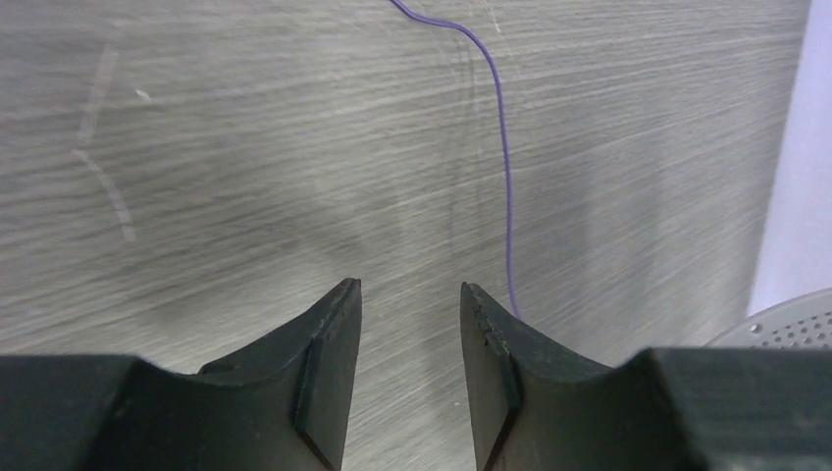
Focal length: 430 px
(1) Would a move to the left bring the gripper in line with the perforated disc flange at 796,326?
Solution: No
